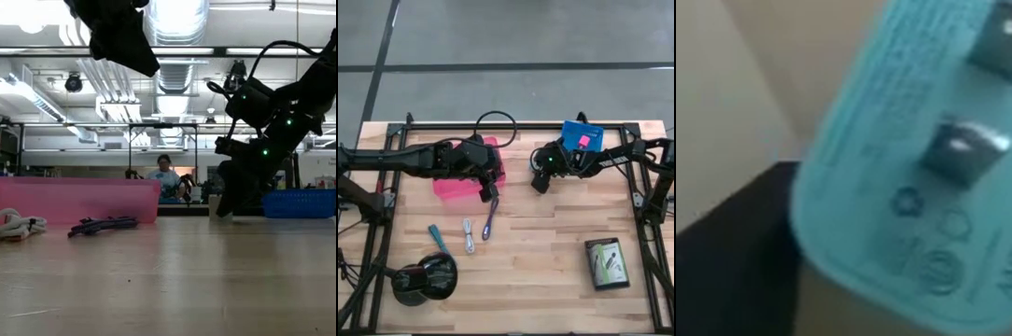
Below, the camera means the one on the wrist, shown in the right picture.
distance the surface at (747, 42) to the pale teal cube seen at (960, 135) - 6.2 cm
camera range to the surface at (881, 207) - 7.3 cm
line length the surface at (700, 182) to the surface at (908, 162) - 5.4 cm
